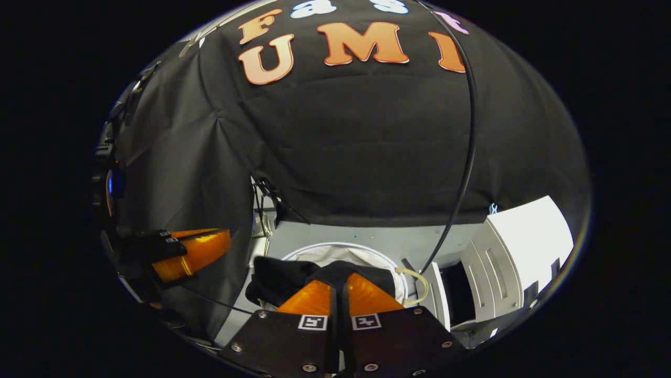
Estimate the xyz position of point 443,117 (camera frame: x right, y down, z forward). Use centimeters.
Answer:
(51.1, -40.8, 60.2)

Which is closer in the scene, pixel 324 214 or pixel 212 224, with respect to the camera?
pixel 212 224

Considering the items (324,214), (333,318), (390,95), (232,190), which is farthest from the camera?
(324,214)

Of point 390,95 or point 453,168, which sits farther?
point 453,168

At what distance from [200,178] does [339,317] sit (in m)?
1.003

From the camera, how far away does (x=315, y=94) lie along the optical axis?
2.123ft

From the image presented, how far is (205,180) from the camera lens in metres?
0.731

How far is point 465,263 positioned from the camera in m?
0.548

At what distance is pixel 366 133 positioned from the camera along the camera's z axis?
74.8cm

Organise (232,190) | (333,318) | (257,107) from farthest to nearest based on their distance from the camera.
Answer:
1. (232,190)
2. (257,107)
3. (333,318)

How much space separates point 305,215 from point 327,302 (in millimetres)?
1182

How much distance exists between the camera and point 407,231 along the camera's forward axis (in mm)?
1141

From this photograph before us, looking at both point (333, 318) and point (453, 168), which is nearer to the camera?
point (333, 318)

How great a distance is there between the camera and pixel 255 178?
40.49 inches

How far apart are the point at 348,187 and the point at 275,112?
0.638m

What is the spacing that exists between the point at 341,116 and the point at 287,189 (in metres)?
0.647

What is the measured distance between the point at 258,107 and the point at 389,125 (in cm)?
68.4

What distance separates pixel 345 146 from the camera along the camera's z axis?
81.6 cm

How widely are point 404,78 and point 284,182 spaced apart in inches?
37.98

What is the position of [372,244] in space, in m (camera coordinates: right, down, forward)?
(0.255, 0.413, 1.106)

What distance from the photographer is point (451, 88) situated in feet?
1.596

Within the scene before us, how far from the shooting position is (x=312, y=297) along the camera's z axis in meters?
0.094

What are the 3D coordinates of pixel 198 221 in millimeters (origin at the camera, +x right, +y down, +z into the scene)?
(-809, 191, 718)
